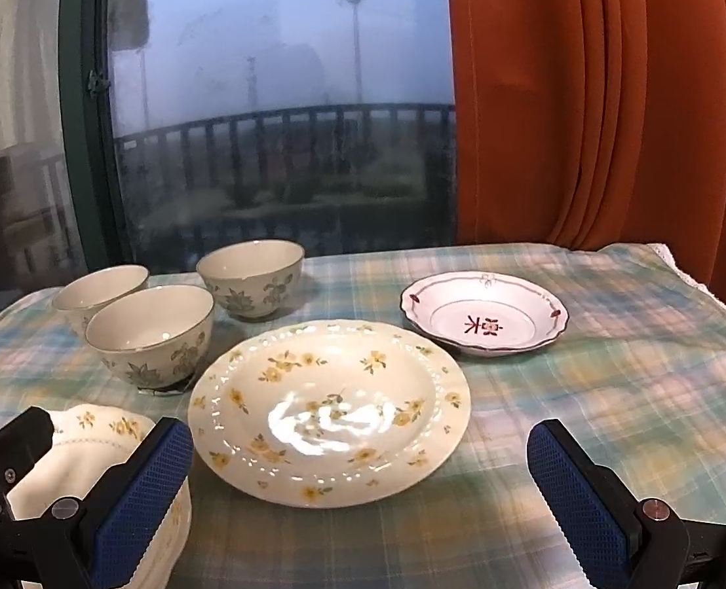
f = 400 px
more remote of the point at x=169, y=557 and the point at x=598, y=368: the point at x=598, y=368
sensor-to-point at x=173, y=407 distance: 30.9 cm
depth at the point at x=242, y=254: 48.4 cm
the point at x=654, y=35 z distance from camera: 41.7 cm
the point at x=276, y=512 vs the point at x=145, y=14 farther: the point at x=145, y=14
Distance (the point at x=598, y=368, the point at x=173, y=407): 38.5 cm
